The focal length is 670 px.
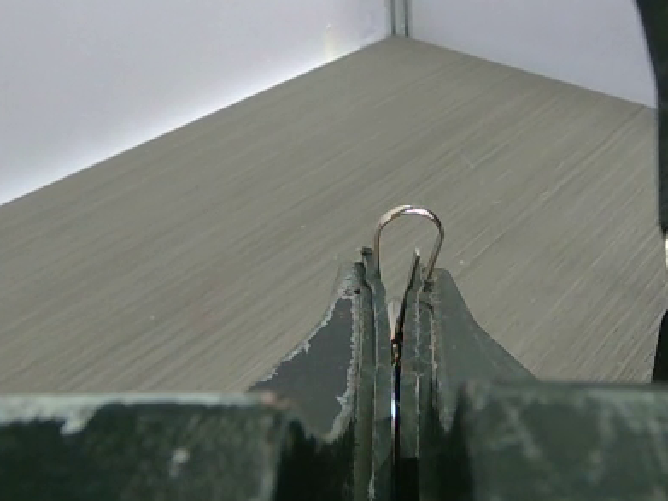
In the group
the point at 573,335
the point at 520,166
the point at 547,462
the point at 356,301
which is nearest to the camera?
the point at 547,462

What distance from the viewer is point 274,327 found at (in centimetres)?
52.2

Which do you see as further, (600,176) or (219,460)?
(600,176)

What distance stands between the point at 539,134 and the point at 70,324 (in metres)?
0.50

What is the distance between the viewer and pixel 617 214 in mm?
591

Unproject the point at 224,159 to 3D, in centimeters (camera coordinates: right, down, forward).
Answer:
(-11.6, -9.9, 73.9)

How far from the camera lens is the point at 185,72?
81.2 cm

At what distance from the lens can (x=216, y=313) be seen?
541 millimetres

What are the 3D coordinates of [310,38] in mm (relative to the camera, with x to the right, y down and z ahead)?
(-33, -294, 922)

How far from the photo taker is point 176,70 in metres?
0.80

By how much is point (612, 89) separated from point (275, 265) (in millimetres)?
509

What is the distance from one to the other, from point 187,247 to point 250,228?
5.8 cm

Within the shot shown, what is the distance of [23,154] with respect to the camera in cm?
72.2

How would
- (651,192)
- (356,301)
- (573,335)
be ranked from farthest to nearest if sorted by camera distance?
(651,192) → (573,335) → (356,301)

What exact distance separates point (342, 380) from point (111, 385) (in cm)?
44.4

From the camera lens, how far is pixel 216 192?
2.258 ft

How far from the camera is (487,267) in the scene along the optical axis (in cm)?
55.2

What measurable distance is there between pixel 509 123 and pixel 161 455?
30.00 inches

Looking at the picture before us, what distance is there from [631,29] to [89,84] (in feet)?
2.03

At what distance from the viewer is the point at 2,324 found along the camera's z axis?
0.56m

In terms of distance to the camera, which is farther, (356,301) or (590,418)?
(356,301)

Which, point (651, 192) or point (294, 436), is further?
point (651, 192)

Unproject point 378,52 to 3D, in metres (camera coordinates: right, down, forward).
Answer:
(0.064, -0.288, 0.957)
